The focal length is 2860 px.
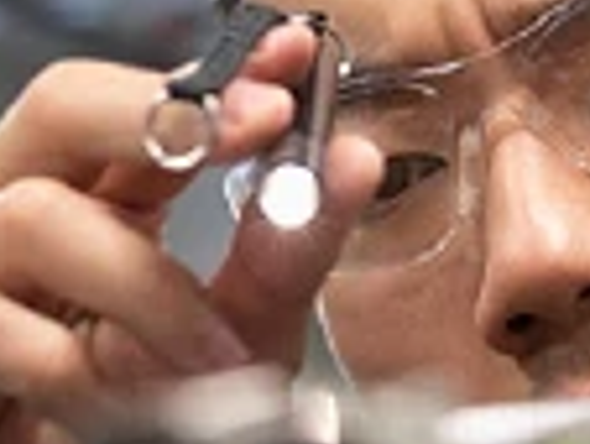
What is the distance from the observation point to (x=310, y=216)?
0.91m

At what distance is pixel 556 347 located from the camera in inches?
40.6

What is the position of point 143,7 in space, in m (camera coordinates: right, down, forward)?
(-0.32, -0.46, 6.20)

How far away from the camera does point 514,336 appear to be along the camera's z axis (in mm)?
1020

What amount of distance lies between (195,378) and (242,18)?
118 mm

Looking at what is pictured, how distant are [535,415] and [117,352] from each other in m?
0.44

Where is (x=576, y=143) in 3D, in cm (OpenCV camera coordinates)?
(11, -3, 113)

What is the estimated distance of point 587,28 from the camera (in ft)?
3.72

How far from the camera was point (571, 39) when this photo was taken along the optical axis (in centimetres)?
113

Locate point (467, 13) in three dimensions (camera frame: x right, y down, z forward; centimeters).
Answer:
(7, -8, 114)

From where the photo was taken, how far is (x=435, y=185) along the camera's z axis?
1147mm

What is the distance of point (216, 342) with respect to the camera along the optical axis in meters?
0.94

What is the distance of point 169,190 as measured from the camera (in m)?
1.02

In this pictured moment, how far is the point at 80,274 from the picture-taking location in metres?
0.97
